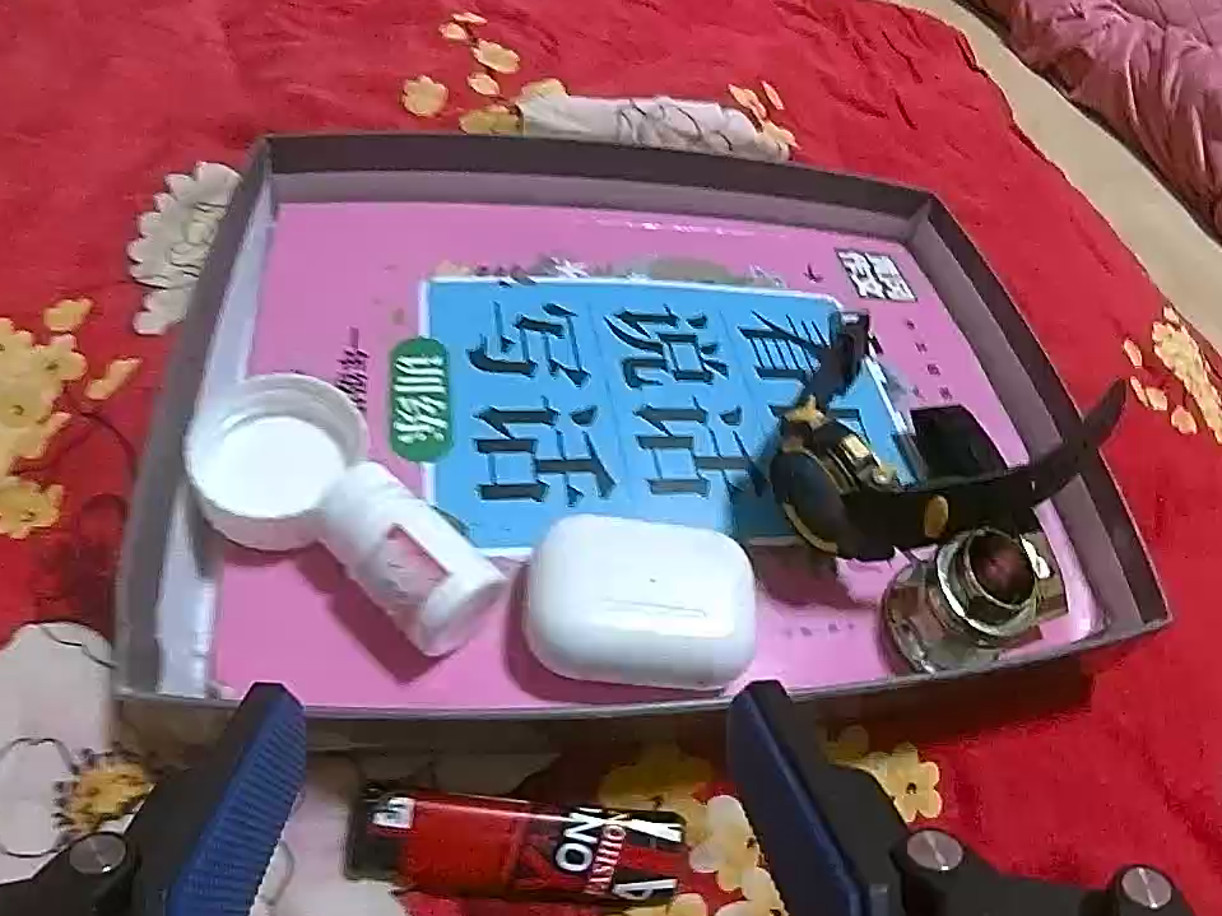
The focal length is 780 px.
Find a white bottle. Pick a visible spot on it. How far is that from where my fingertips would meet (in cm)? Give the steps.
Where the fingertips would meet: at (520, 694), depth ≈ 13.1 cm
White bottle: at (413, 563), depth ≈ 18.0 cm
Ahead = object depth - fingertip depth = 18.0 - 13.1 = 4.9 cm
Right of the fingertips ≈ -2.5 cm
Down from the fingertips ≈ -1.8 cm
Distance = √(ahead² + right² + down²) = √(4.9² + (-2.5)² + (-1.8)²) = 5.8 cm
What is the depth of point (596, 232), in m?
0.302
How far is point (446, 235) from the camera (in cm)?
29.2
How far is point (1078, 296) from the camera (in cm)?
34.7
